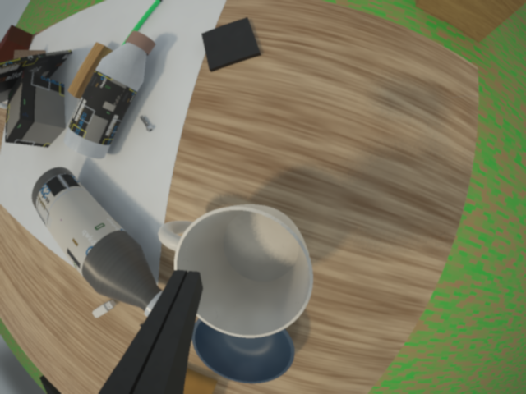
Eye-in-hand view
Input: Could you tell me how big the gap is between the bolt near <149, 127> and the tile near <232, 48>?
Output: 7cm
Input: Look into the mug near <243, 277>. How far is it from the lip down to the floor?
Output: 7cm
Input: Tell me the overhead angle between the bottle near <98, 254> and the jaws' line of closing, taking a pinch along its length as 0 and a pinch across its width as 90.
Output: 32°
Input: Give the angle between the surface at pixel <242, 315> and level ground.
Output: 87°
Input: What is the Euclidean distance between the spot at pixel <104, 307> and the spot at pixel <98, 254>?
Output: 12cm
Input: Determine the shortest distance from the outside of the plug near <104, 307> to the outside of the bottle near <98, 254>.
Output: 5cm
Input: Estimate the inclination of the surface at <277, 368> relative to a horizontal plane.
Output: 64°
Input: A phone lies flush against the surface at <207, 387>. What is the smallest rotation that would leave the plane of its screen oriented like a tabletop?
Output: 90°
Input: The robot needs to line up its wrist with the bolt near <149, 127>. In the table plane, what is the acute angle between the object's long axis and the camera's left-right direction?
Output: 49°
